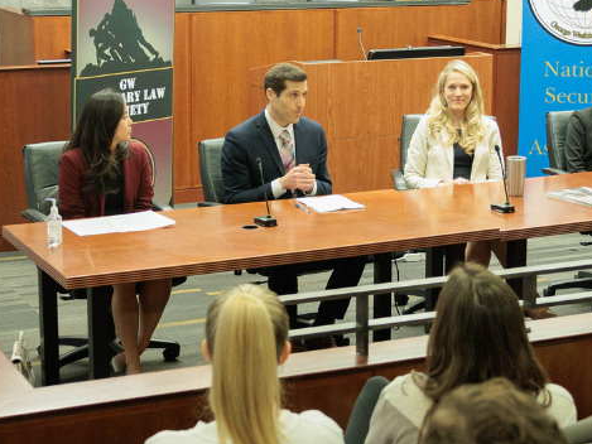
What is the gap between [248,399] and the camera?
89.5 inches

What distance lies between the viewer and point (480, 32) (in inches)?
360

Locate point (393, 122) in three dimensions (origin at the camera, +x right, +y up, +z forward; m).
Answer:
(0.64, 0.65, 7.59)

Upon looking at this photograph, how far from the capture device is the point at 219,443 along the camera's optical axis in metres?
2.31

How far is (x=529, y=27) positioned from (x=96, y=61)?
285 cm

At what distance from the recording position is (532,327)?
11.9 ft

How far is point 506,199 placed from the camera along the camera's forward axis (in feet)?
15.6

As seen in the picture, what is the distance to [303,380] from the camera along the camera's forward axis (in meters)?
3.29

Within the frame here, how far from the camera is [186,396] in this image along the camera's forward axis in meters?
3.11

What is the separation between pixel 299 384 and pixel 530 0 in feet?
15.2

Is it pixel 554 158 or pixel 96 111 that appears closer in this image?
pixel 96 111

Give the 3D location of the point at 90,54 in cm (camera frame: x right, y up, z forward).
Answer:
(-107, 87, 604)

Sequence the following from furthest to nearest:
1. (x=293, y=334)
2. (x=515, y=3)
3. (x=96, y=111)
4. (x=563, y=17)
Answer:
(x=515, y=3)
(x=563, y=17)
(x=96, y=111)
(x=293, y=334)

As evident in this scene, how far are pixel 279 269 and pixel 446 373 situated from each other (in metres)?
2.37

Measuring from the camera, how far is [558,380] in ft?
11.9

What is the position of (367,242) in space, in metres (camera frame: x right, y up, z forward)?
(0.26, -0.07, 4.19)

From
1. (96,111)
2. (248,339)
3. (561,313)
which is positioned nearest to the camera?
(248,339)

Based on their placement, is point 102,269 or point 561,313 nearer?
point 102,269

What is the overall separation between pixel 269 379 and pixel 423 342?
4.41 feet

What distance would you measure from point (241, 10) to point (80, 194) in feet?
11.4

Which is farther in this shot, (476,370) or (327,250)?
(327,250)

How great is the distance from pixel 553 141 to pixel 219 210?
6.96ft

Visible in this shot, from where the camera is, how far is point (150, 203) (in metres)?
4.90
